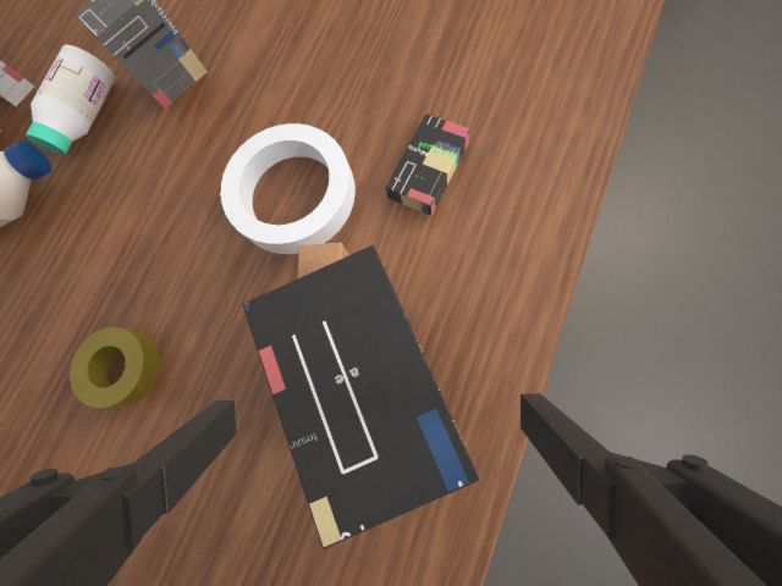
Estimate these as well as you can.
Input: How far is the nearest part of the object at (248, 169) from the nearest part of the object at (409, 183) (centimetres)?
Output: 3
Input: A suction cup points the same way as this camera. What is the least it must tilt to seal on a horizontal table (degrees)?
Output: 16
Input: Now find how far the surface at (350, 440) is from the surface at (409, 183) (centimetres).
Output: 22
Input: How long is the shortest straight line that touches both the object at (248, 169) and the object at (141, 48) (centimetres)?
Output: 11
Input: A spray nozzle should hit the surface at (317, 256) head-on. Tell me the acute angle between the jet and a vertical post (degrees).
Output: 0
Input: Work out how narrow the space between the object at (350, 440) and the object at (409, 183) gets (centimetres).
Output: 8
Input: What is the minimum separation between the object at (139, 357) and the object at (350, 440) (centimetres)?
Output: 14
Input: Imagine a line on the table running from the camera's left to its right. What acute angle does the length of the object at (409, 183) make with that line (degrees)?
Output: 63
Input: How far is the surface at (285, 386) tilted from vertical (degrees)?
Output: 90
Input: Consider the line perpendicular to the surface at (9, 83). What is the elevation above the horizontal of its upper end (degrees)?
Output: 0
